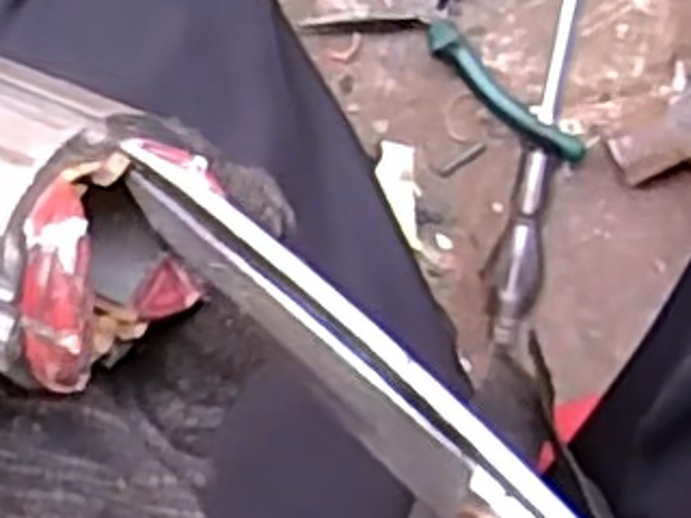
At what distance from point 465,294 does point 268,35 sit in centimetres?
22.9

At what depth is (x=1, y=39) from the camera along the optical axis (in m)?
0.521

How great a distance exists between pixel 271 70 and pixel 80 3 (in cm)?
7.9

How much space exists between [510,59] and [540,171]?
0.064 m

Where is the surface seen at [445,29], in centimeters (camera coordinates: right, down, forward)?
(5.3, -12.2, 69.6)

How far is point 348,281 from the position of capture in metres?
0.488

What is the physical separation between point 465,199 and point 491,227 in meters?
0.022

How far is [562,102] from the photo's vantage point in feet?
2.306

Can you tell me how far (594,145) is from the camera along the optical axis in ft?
2.288

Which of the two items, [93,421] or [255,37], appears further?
[255,37]

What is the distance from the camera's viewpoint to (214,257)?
0.707 ft

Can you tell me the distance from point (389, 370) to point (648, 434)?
0.234m

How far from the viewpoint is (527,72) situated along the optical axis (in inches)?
27.86

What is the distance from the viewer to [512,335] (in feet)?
2.332

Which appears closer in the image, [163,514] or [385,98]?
[163,514]

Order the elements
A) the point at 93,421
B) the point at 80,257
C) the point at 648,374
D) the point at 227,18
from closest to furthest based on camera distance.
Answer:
the point at 80,257 < the point at 93,421 < the point at 648,374 < the point at 227,18

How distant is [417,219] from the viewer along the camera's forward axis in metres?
0.726

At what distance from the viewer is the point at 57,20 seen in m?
0.517

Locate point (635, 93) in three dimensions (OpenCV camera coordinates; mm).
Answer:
(156, -88, 697)

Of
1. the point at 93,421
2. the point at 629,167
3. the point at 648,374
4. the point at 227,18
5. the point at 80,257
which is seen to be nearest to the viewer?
the point at 80,257

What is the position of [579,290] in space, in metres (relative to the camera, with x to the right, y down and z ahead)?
(0.127, 0.017, 0.710)

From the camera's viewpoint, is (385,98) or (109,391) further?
(385,98)

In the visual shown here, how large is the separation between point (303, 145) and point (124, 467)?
281 mm
